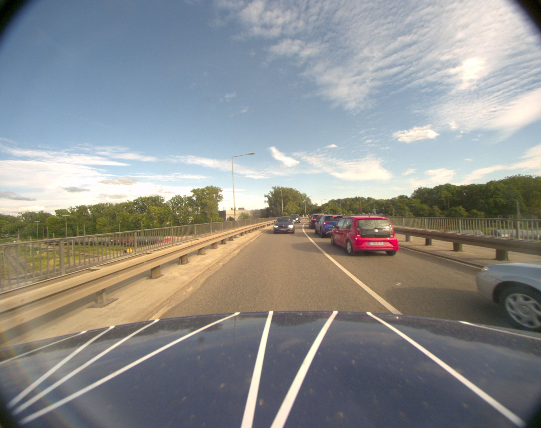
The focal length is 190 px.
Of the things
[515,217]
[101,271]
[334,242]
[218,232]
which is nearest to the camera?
[101,271]

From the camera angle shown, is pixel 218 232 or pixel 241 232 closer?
pixel 241 232

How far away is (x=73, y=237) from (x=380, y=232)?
5139cm

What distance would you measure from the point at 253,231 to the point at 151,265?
13647 millimetres

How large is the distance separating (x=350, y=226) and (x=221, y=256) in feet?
17.2

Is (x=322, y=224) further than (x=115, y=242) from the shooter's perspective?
Yes

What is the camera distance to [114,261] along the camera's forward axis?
736 centimetres

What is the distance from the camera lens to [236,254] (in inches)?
321

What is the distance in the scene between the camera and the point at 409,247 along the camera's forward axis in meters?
8.70

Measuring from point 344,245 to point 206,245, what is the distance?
5260mm

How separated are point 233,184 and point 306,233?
1075 cm

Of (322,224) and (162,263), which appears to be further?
(322,224)

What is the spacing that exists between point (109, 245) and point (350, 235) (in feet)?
27.2

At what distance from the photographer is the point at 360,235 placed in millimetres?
6586

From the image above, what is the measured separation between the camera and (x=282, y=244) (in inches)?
421

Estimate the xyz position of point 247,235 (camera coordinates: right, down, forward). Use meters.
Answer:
(-1.85, 1.52, 14.68)

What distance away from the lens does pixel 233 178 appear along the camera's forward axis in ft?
72.1

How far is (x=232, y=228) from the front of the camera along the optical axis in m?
19.7

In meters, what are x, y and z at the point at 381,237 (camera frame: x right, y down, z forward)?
(3.67, 0.72, 6.36)

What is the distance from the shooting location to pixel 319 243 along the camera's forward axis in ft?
35.5

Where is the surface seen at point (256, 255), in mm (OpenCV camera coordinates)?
(-630, 1645, 8027)

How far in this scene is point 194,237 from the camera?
1483cm

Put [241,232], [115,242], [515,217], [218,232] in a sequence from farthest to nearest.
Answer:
[515,217]
[218,232]
[241,232]
[115,242]
